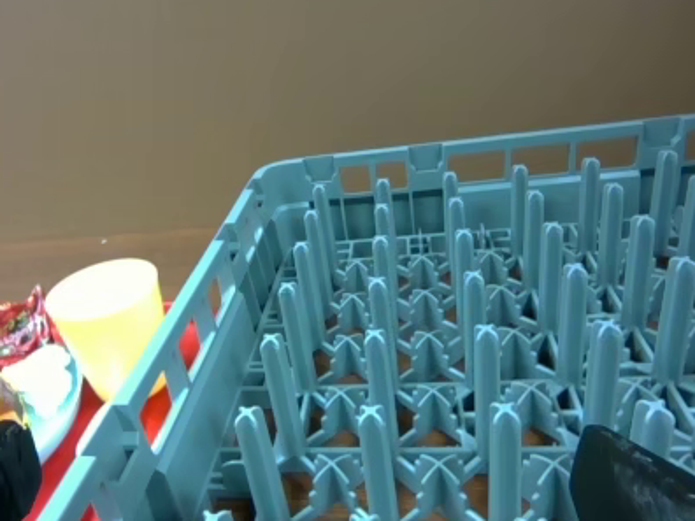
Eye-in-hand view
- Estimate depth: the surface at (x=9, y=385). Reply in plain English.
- Relative to the camera, the surface at (x=9, y=385) sits at a depth of 35.1 cm.
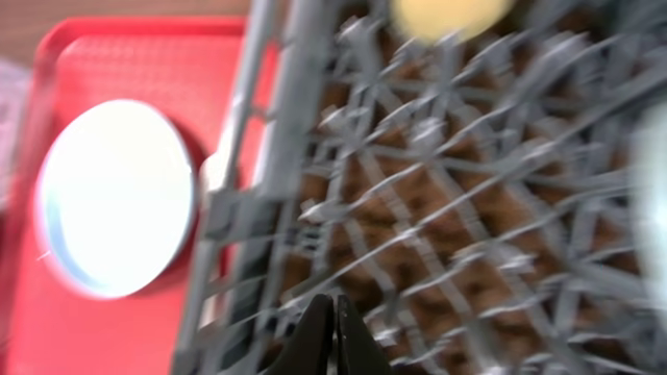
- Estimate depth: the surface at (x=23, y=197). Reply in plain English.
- Relative to the camera, the surface at (x=23, y=197) sits at a depth of 37.3 cm.
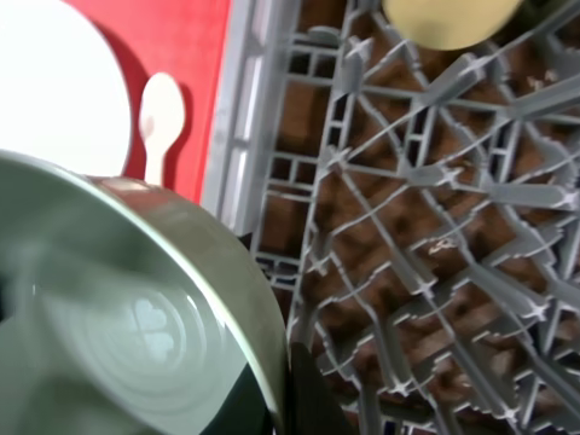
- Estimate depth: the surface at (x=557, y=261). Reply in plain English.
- Relative to the camera, the surface at (x=557, y=261) sits at a depth of 25.8 cm.
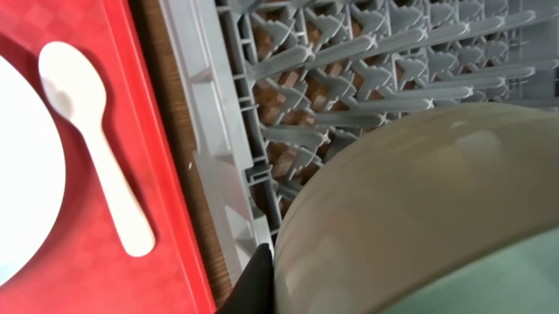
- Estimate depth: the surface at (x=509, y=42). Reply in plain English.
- Relative to the camera, the surface at (x=509, y=42) sits at a depth of 37.3 cm.
